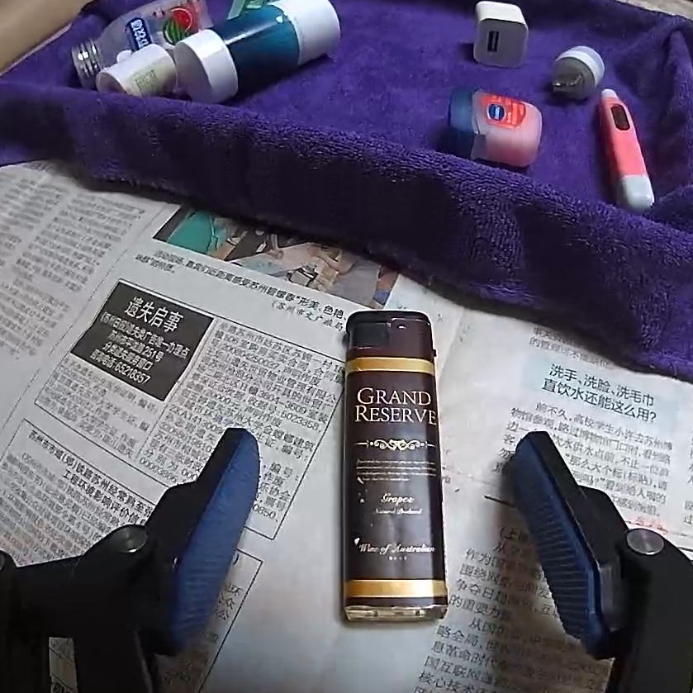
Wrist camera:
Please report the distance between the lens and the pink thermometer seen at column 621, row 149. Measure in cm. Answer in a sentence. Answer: From the lens, the pink thermometer seen at column 621, row 149 is about 16.9 centimetres away.
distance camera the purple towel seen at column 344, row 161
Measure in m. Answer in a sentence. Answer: Looking through the camera, the purple towel seen at column 344, row 161 is about 0.139 metres away.
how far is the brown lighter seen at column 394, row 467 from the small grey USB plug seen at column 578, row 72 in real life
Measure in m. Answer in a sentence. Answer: The estimated distance from the brown lighter seen at column 394, row 467 to the small grey USB plug seen at column 578, row 72 is 0.191 metres.
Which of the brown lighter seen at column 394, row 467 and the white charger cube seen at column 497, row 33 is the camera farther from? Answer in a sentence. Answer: In this photo, of the brown lighter seen at column 394, row 467 and the white charger cube seen at column 497, row 33, the more distant one is the white charger cube.
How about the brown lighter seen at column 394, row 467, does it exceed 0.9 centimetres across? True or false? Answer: true
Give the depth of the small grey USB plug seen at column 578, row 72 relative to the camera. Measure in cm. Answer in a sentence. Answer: The camera is separated from the small grey USB plug seen at column 578, row 72 by 20.3 centimetres.
